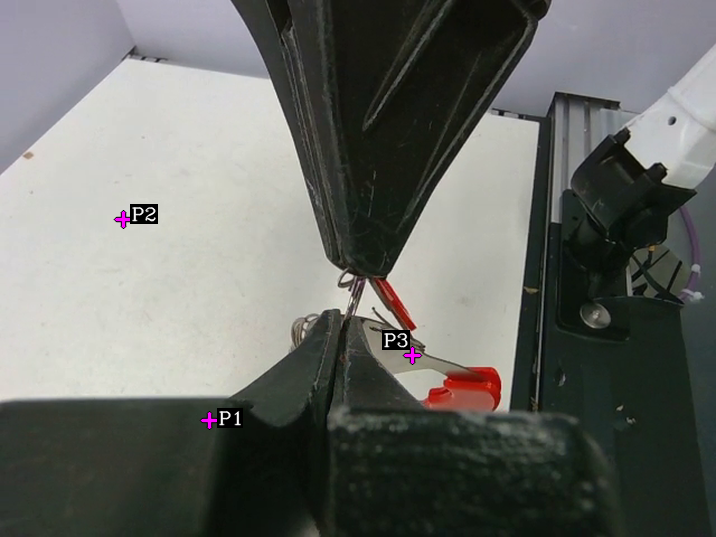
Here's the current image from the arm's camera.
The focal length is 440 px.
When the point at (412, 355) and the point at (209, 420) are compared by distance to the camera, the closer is the point at (209, 420).
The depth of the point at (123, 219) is 21.5 inches.
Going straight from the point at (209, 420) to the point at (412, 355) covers 4.9 inches.
